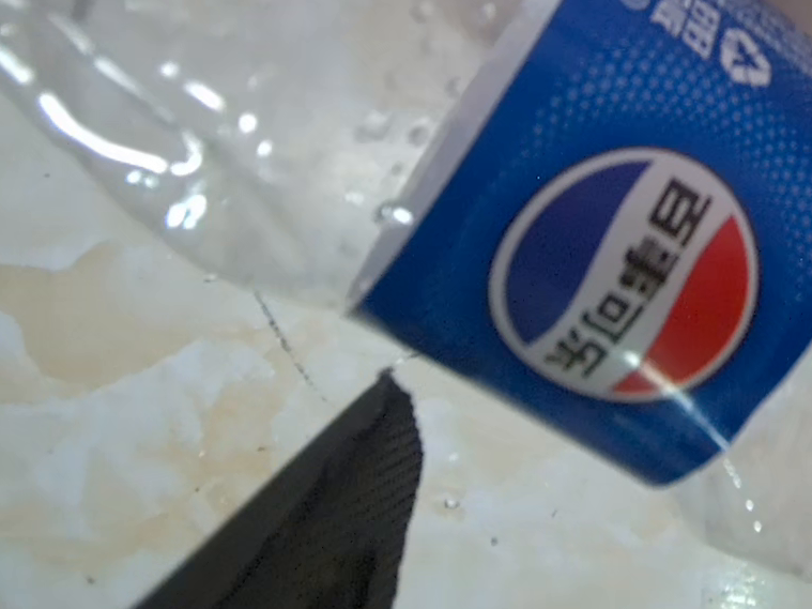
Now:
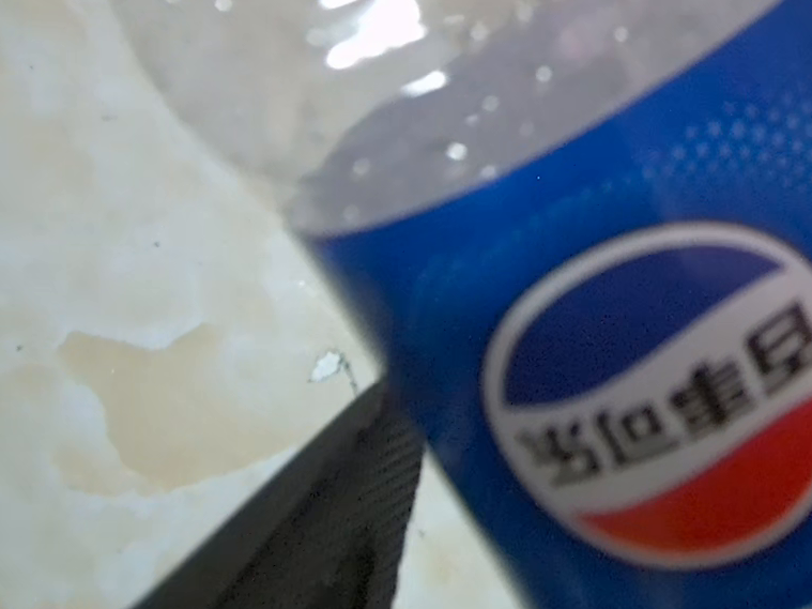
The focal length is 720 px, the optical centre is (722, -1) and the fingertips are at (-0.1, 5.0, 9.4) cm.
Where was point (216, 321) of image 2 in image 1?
[113, 238]
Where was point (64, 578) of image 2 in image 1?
[2, 482]
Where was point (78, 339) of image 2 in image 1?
out of view
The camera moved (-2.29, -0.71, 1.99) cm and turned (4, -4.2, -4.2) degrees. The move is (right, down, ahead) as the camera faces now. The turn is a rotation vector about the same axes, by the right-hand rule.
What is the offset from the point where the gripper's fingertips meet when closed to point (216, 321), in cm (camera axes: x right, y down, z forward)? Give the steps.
Match in image 1: (113, 238)
Lens distortion: small
Corrected for the turn = (113, 238) rotated by (-4, 4.2, 4.2) degrees = (169, 237)
Shift in y = 237 - 321 = -84 px
Pixels from centre = 237 - (-1) = 238 px
Depth = (focal length · move down - pixels from centre · move ahead) / shift = (720 · (-0.71) - 238 · 1.99) / (-84) = (-511.2 - 473.62) / (-84) = -984.82 / (-84) = 11.7 cm
Right of the camera ≈ -8.2 cm
Down from the camera ≈ 4.9 cm
From the fingertips = (right, down, depth) - fingertips = (-8.2, 4.9, 11.7) - (-0.1, 5.0, 9.4) = (-8.1, -0.1, 2.3) cm
Would closing now pinch that exact spot? no
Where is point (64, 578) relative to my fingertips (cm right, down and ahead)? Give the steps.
Match in image 1: (2, 482)
Lens distortion: small
Corrected for the turn = (2, 482) rotated by (-4, 4.2, 4.2) degrees = (38, 469)
Shift in y = 469 - 578 = -109 px
Pixels from centre = 469 - (-1) = 470 px
Depth = (focal length · move down - pixels from centre · move ahead) / shift = (720 · (-0.71) - 470 · 1.99) / (-109) = (-511.2 - 935.3) / (-109) = -1446.5 / (-109) = 13.3 cm
Right of the camera ≈ -12.1 cm
Down from the camera ≈ 10.1 cm
From the fingertips = (right, down, depth) - fingertips = (-12.1, 10.1, 13.3) - (-0.1, 5.0, 9.4) = (-12.0, 5.1, 3.9) cm
Would closing now pinch that exact spot? no
